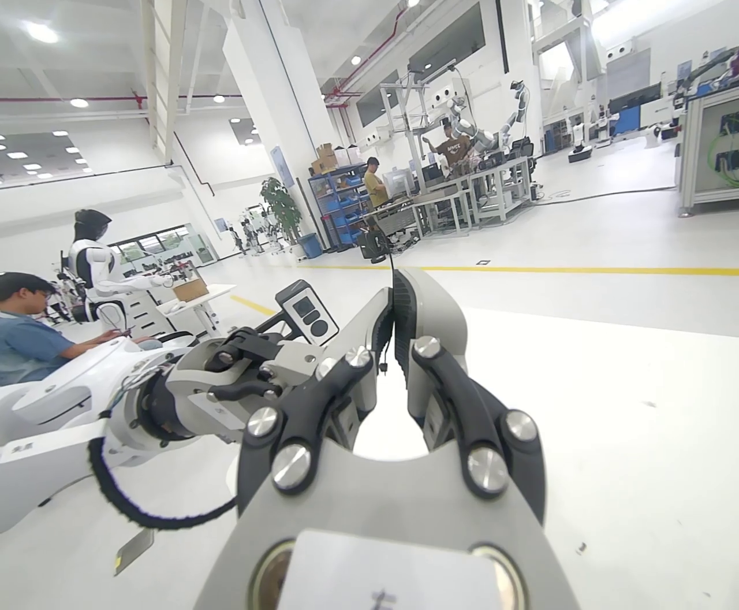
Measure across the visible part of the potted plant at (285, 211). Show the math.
Real size ~ 131.9 cm
Edges: (266, 179), (299, 235)
Size in pixels = sqrt((299 - 266)**2 + (235 - 179)**2) = 65 px
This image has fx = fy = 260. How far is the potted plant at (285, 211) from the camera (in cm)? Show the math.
Depth = focal length * real size / size in pixels = 260 * 131.9 / 65 = 527.6 cm
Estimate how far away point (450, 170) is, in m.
4.020
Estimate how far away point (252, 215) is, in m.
6.432
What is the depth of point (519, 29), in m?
5.038
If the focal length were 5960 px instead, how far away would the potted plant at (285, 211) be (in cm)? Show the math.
Depth = focal length * real size / size in pixels = 5960 * 131.9 / 65 = 12094.2 cm
